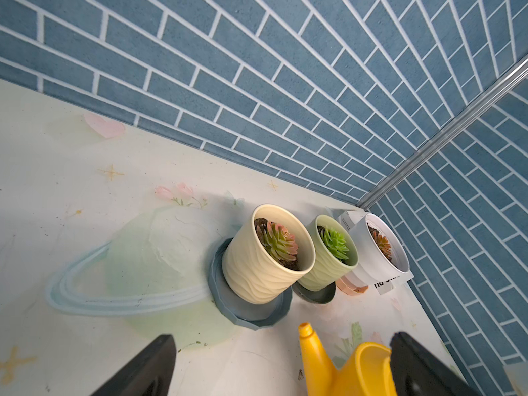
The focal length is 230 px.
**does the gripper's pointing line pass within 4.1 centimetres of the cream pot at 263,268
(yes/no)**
No

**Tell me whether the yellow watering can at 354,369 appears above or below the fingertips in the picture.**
Below

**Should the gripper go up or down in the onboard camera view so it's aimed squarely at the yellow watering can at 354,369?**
down

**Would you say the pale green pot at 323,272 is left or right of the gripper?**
right

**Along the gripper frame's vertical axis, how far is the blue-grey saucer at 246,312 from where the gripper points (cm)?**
16.7 down

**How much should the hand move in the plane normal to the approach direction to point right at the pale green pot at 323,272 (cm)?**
6.8 to the right / 16.6 down

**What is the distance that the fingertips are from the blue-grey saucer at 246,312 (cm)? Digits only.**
23.0

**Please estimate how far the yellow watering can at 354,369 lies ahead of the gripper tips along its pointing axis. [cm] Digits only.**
7.2

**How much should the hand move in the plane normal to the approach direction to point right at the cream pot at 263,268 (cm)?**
2.2 to the left / 9.2 down

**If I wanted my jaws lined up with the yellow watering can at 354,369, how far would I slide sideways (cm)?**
7.3 to the right

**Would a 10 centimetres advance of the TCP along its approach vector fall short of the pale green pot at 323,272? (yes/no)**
Yes

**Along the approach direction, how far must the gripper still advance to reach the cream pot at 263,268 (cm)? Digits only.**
14.6

